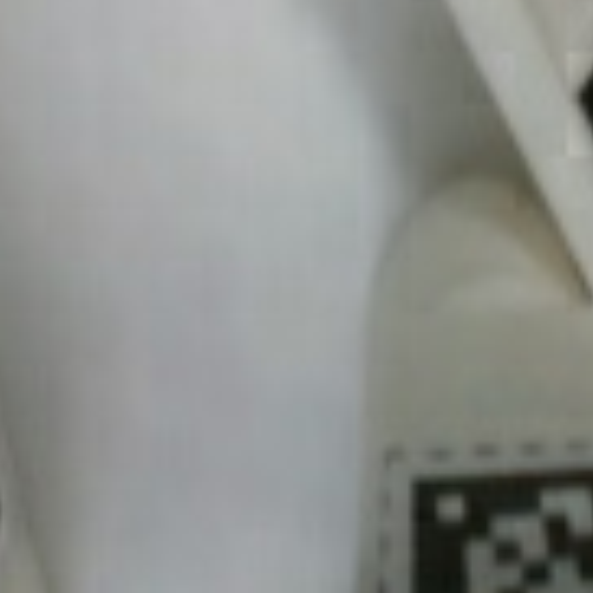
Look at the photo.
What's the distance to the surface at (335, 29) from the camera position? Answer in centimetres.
14.3
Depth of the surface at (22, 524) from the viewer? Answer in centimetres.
15.7
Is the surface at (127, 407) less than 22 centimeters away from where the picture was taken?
Yes
